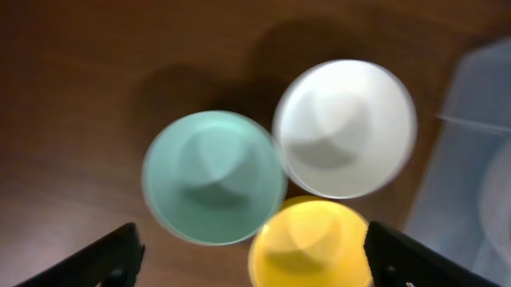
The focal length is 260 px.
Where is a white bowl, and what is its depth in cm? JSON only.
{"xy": [345, 119], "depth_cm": 26.7}
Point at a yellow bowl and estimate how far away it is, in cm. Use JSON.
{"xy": [307, 253], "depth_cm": 29.0}
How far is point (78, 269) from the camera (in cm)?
6.3
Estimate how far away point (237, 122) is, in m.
0.24
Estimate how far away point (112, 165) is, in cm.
26.5
